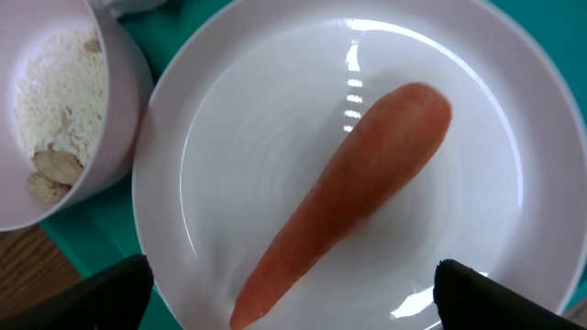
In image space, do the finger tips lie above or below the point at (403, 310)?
above

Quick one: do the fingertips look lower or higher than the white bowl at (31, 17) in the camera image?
lower

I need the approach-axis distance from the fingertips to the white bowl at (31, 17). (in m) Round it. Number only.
0.11

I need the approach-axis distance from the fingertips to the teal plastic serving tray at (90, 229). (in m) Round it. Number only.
0.07

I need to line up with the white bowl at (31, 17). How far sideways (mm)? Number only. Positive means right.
-143

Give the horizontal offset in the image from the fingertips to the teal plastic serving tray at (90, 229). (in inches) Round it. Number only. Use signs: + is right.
-5

